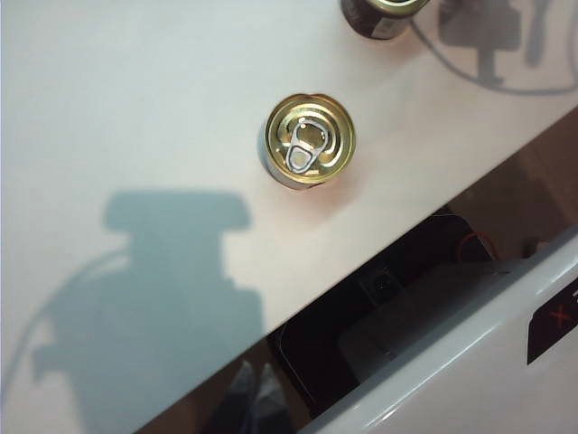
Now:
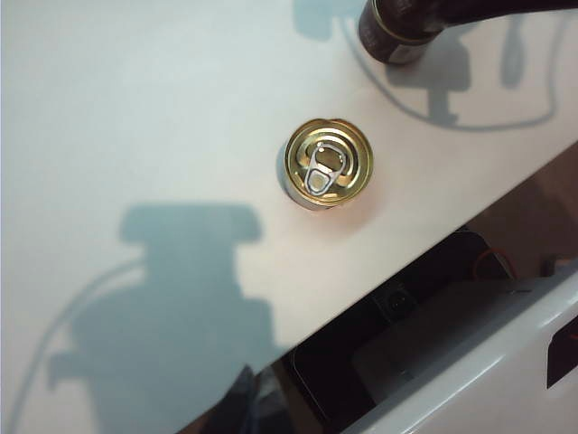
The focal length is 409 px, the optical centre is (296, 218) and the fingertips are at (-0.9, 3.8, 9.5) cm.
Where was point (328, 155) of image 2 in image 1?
[310, 131]
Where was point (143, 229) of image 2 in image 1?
[127, 217]
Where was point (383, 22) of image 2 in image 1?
out of view
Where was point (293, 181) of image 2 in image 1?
[274, 159]
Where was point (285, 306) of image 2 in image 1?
[270, 289]
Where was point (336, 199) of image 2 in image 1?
[318, 176]
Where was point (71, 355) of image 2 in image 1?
[52, 348]
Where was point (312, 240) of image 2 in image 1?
[295, 219]
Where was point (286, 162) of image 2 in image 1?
[267, 139]
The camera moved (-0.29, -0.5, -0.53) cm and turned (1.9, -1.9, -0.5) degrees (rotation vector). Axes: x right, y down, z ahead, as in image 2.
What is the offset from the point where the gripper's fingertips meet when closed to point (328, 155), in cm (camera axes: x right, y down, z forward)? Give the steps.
Same point in image 1: (310, 131)
Lens distortion: small
Without the rotation = (310, 131) rotated by (-1.9, 1.9, 0.5) degrees = (324, 145)
Disparity in y = 145 - 155 = -10 px
Pixels from centre = 145 - 218 = -73 px
Depth = (focal length · move down - pixels from centre · move ahead) / disparity = (409 · (-0.5) - (-73) · (-0.53)) / (-10) = (-204.5 - 38.69) / (-10) = -243.19 / (-10) = 24.3 cm
Right of the camera = (x - centre x) · depth / focal length = (328 - 296) · 24.3 / 409 = 1.9 cm
Down from the camera = (y - centre y) · depth / focal length = (155 - 218) · 24.3 / 409 = -3.7 cm
From the fingertips = (right, down, depth) - fingertips = (1.9, -3.7, 24.3) - (-0.9, 3.8, 9.5) = (2.8, -7.5, 14.8) cm
Between the fingers? no
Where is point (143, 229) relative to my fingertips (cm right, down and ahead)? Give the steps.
Same point in image 1: (127, 217)
Lens distortion: small
Without the rotation = (127, 217) rotated by (-1.9, 1.9, 0.5) degrees = (143, 229)
Disparity in x = 143 - 143 = 0 px, too small to triangulate
Depth by eye ≈ 26.9 cm
Right of the camera = (x - centre x) · depth / focal length = (143 - 296) · 26.9 / 409 = -10.1 cm
Down from the camera = (y - centre y) · depth / focal length = (229 - 218) · 26.9 / 409 = 0.7 cm
From the fingertips = (right, down, depth) - fingertips = (-10.1, 0.7, 26.9) - (-0.9, 3.8, 9.5) = (-9.2, -3.1, 17.4) cm
Between the fingers? no
